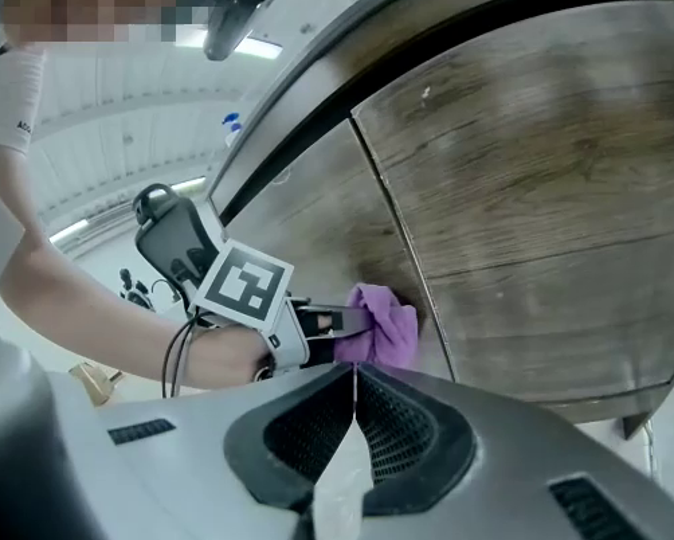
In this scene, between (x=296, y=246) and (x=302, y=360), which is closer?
(x=302, y=360)

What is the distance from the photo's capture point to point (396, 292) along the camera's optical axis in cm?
25.0

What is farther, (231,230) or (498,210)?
(231,230)

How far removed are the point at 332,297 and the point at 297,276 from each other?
74 millimetres

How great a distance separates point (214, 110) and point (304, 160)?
140.17 inches

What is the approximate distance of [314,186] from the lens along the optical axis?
0.797ft

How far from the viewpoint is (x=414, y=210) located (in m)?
0.190

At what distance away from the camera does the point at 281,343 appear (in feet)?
0.522

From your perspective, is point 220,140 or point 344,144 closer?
point 344,144

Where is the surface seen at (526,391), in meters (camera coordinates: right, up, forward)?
(0.269, -0.180, 0.196)

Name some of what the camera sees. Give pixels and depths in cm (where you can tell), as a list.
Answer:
- brown wooden cabinet door (555,176)
- cloth (383,323): 23.5 cm

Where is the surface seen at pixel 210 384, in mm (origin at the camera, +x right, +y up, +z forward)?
(-114, -101, 154)

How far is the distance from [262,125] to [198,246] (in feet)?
2.993

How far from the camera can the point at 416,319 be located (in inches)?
9.45

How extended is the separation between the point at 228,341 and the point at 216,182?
1.143 ft

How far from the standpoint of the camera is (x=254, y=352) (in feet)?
0.540

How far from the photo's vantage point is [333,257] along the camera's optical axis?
0.926 ft

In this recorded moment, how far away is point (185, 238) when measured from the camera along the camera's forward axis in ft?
2.942
